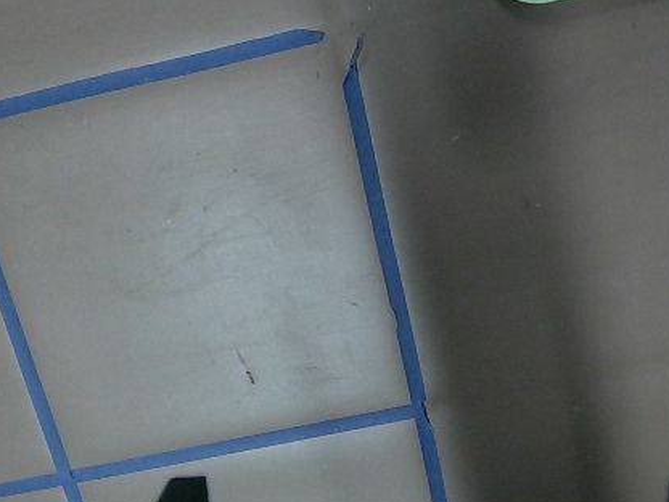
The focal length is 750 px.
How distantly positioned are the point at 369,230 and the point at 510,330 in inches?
4.28

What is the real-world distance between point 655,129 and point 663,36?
0.05m

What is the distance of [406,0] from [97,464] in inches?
13.91

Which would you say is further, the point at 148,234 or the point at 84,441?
the point at 84,441

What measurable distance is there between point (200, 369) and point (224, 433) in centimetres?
4.7

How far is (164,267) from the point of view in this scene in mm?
464

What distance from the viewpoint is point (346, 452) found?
48.7 cm

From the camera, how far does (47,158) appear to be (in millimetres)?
452

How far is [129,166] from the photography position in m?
0.45

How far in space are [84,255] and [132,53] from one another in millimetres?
125

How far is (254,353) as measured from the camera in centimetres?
47.4

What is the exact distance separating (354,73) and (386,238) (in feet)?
0.33

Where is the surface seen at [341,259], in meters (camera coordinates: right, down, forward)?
(0.005, 0.005, 0.457)

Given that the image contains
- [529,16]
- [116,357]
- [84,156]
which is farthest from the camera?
[116,357]

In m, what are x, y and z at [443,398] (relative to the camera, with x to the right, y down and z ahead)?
(0.070, 0.094, 0.475)

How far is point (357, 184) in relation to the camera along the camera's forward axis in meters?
0.45

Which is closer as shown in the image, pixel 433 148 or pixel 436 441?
pixel 433 148

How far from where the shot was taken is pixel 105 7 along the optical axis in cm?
43.0

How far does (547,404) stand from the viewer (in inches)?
18.59

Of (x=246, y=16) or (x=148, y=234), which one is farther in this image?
(x=148, y=234)

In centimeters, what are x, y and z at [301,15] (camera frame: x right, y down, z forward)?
(-1.9, -13.4, 42.5)

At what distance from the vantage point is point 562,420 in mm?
474

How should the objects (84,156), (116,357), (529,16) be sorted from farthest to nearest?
(116,357) > (84,156) > (529,16)
